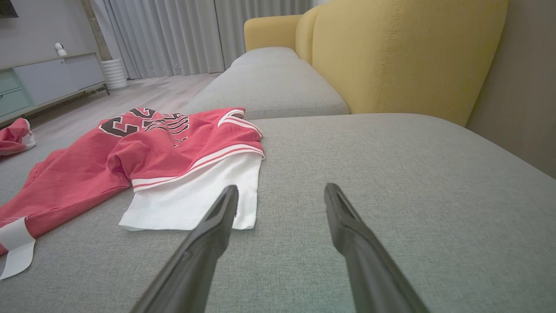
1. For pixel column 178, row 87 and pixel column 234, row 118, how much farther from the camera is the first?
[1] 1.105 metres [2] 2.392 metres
2
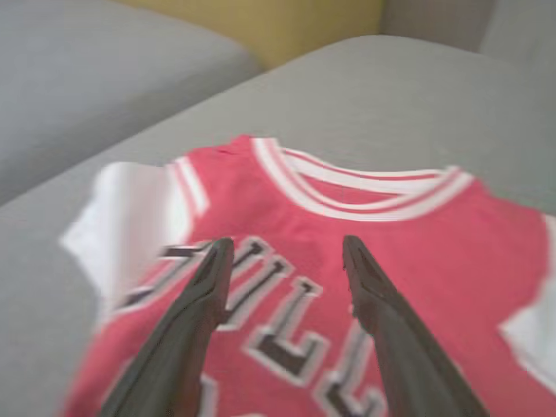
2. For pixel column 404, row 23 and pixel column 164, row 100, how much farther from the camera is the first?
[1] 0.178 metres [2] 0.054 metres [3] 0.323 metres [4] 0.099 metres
1
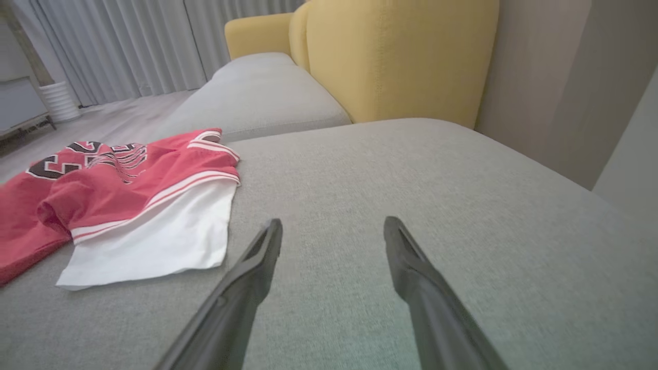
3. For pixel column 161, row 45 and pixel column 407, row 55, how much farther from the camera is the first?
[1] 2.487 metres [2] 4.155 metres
1
